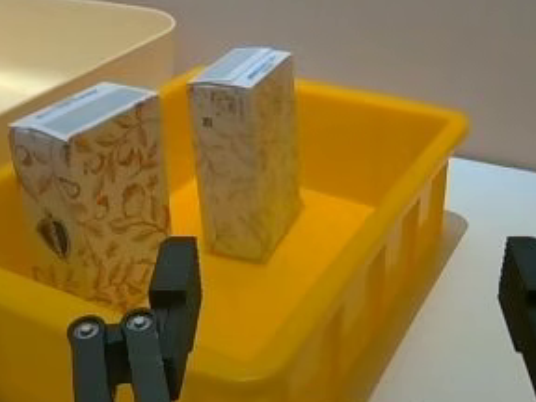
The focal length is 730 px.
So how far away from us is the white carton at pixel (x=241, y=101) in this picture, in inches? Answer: 13.9 in
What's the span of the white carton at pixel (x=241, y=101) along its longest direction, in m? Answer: 0.112 m
